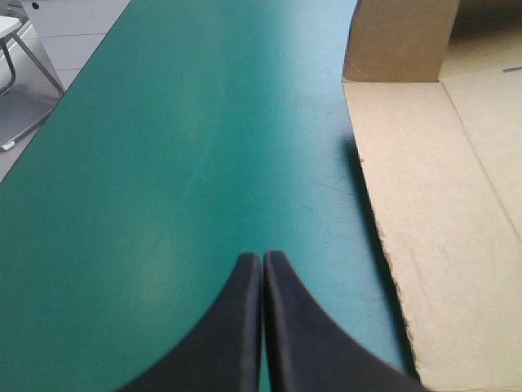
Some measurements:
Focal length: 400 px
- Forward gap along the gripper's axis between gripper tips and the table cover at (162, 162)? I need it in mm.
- about 274 mm
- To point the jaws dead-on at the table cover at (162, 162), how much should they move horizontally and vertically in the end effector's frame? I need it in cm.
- 9.2 cm to the left / 5.6 cm down
